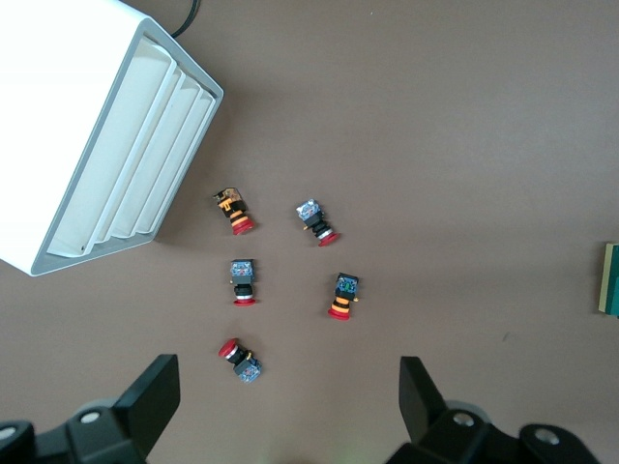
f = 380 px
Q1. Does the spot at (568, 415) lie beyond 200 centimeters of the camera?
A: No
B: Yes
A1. A

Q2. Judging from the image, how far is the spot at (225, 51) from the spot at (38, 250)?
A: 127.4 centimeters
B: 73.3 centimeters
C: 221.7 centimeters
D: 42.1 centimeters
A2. D

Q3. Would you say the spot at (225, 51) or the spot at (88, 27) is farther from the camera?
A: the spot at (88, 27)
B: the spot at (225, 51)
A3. B

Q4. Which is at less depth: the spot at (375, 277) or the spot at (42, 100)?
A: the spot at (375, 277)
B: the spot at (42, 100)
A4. B

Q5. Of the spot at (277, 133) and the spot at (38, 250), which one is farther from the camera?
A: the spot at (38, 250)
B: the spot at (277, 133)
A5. B

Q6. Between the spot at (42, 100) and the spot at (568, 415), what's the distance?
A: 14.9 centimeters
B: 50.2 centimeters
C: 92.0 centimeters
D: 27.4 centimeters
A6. C

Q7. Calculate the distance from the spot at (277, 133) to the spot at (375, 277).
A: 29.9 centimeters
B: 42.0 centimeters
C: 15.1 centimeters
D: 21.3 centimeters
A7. A

